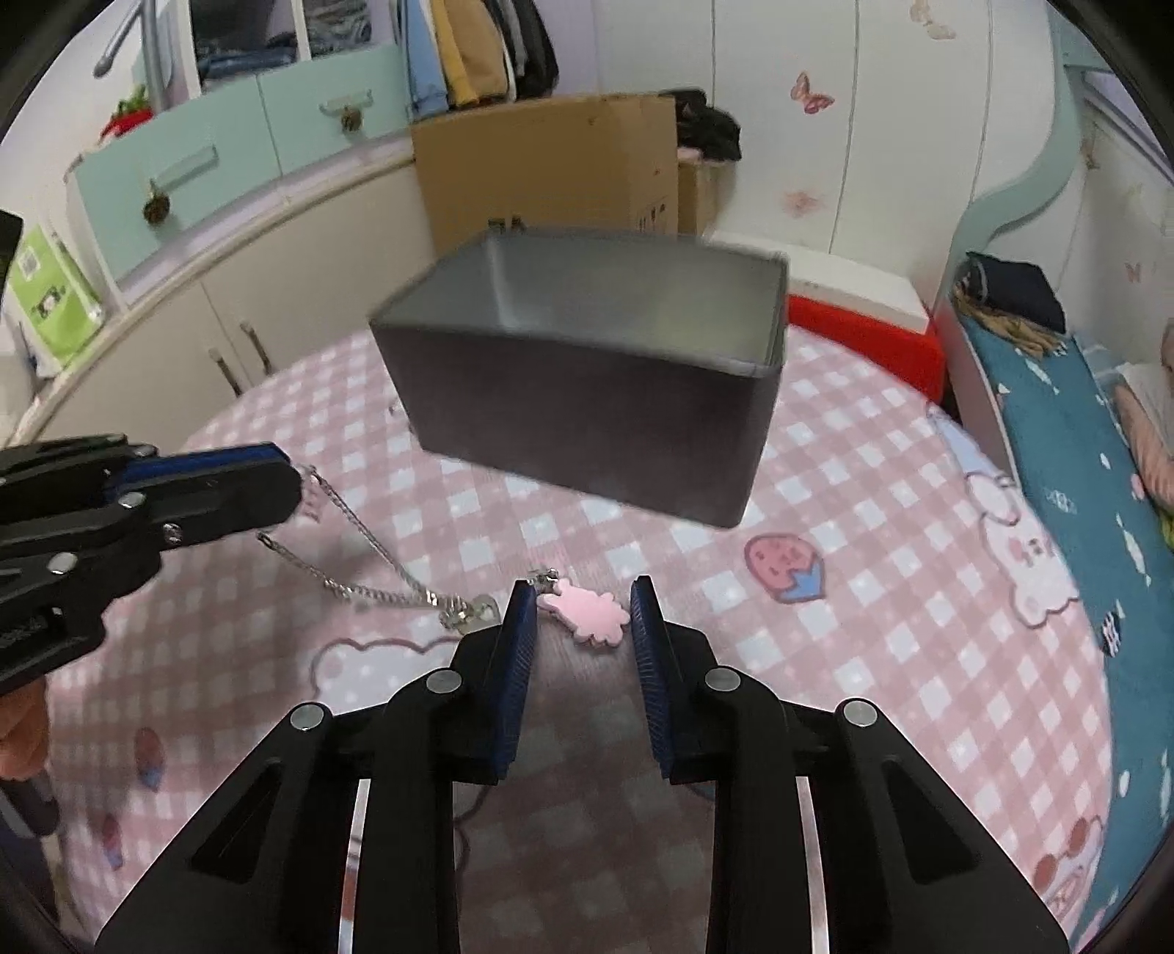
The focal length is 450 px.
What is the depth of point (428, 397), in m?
0.168
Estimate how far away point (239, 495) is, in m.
0.093
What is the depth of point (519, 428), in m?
0.160
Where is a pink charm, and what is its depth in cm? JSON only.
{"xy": [591, 615], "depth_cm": 13.4}
